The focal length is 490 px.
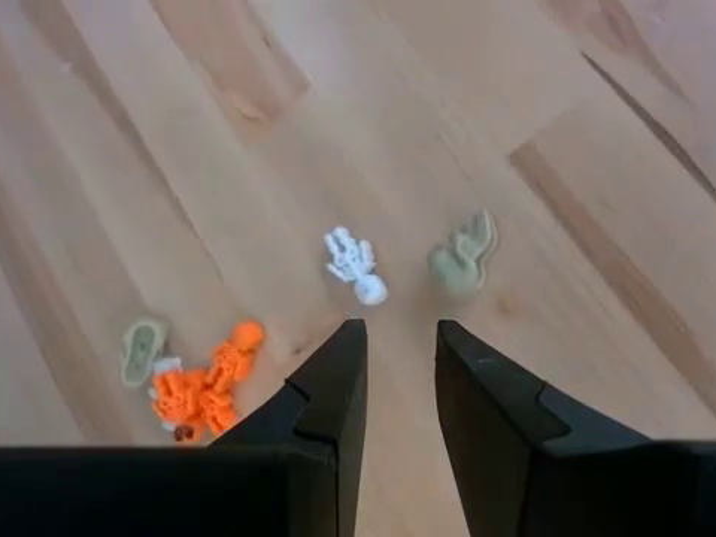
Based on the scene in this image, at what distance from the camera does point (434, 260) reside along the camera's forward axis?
17.9 centimetres

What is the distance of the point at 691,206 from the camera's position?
16.4cm

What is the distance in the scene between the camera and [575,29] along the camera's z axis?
0.583 ft

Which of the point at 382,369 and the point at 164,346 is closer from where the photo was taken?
the point at 382,369

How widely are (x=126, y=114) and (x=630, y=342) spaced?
0.26 metres

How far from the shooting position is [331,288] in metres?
0.21

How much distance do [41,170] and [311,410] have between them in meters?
0.28

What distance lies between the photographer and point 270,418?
65mm

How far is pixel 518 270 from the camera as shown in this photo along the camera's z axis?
0.601 feet

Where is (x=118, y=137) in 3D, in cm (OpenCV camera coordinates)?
(-12.6, -6.9, 25.5)

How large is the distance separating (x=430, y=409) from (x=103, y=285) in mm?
181

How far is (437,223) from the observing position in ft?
0.64

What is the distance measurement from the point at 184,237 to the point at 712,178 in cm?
22.0

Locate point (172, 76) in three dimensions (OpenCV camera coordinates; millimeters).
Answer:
(-93, -96, 244)

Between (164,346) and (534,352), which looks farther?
(164,346)

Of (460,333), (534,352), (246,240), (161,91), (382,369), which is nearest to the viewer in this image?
(460,333)

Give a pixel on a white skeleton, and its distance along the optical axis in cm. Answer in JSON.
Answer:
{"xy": [355, 267], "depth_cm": 19.6}

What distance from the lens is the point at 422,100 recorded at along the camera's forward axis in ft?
0.65
